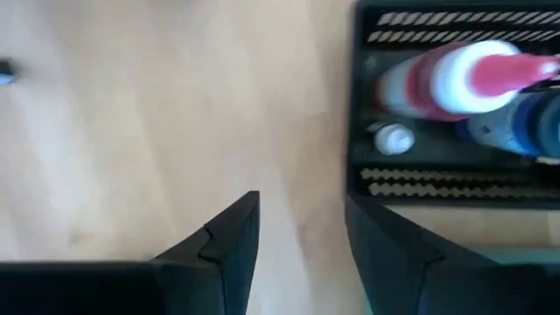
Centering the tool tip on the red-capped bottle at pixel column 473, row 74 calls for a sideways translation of 2.5 inches right.
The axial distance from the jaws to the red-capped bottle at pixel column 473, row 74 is 0.7 inches.
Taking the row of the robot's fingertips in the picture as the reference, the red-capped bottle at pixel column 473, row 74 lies above it.
